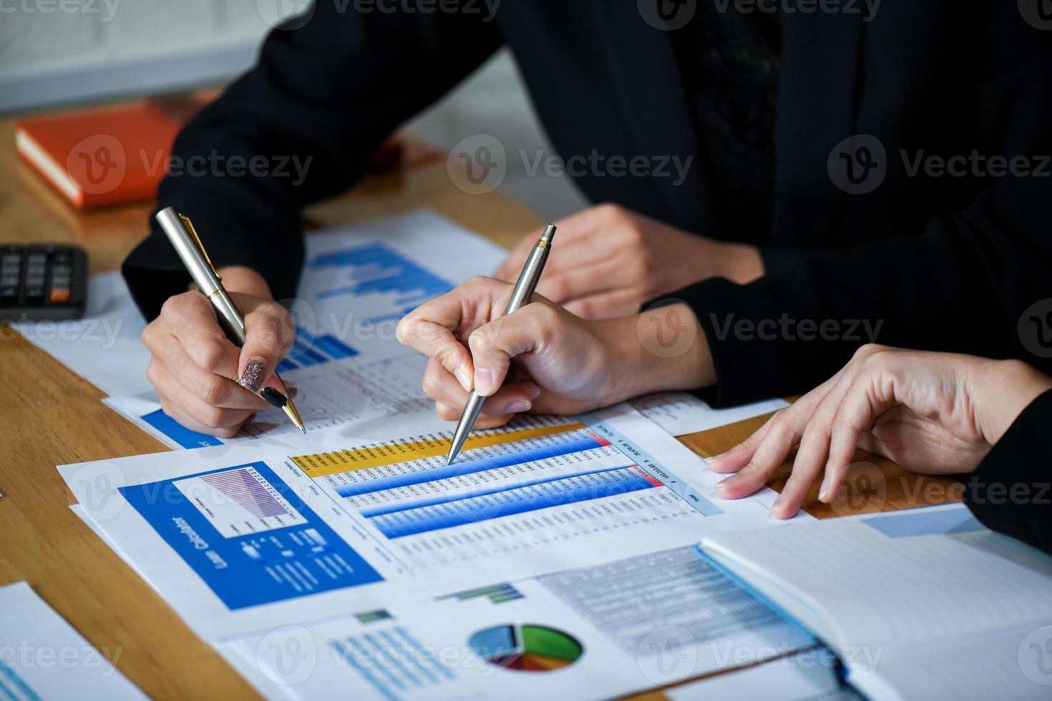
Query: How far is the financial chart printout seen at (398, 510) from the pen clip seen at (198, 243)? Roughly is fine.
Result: Around 178 mm, point to point.
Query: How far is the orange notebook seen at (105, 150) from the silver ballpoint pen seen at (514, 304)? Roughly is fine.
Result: Around 441 mm, point to point.
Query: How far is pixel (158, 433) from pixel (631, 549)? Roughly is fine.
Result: Around 237 mm, point to point.
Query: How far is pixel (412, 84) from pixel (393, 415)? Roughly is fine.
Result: Around 346 mm, point to point.
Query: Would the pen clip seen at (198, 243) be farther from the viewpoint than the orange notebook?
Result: Nope.
